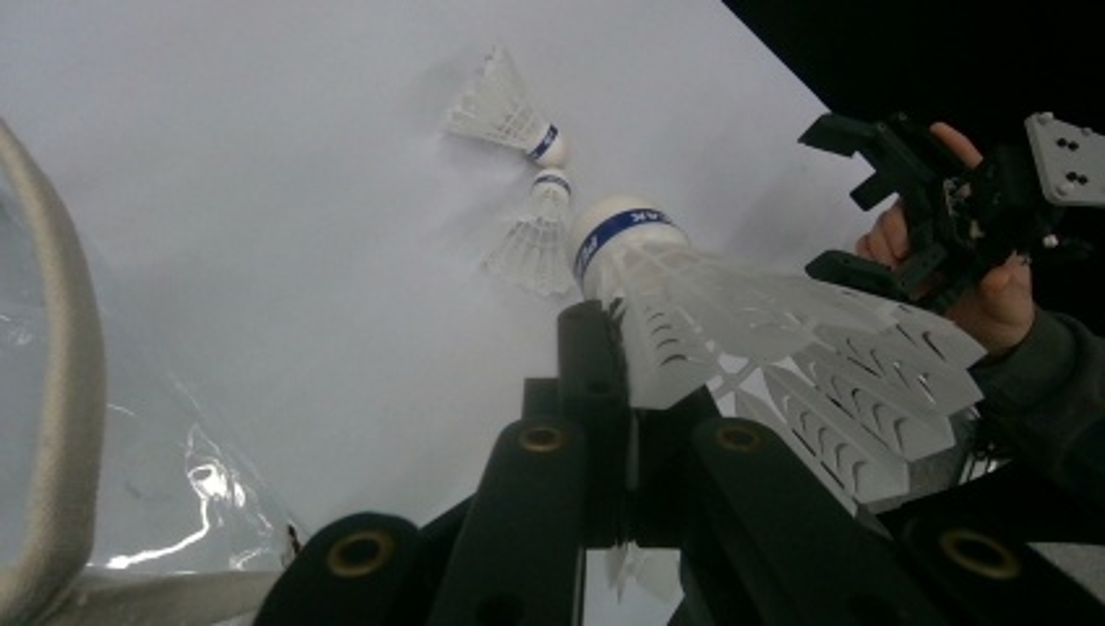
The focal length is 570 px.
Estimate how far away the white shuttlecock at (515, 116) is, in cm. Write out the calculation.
Physical span ≈ 7.5 cm
Edges: (470, 84), (566, 152)
Span in the image = √((566 - 470)² + (152 - 84)²) = 118 px
Distance from the camera = focal length · physical span / span in the image = 570 · 7.5 / 118 = 36.2 cm
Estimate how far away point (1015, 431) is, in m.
0.40
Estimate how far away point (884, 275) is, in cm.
30.3
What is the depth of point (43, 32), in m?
0.30
